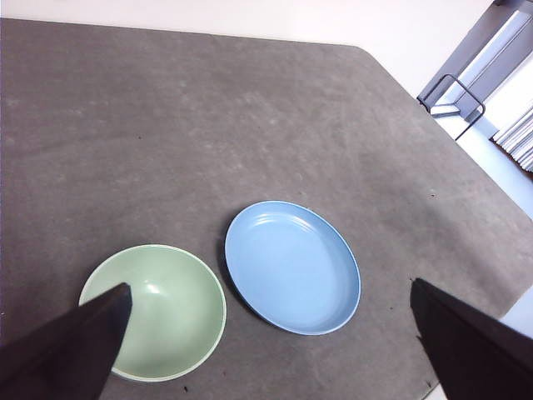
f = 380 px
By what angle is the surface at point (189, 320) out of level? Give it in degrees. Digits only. 35
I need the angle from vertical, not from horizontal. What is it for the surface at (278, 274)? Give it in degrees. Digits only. 88
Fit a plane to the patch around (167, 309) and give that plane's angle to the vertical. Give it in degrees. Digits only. 82
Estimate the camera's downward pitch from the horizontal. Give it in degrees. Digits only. 44
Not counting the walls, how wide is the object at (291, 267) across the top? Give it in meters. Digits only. 0.189
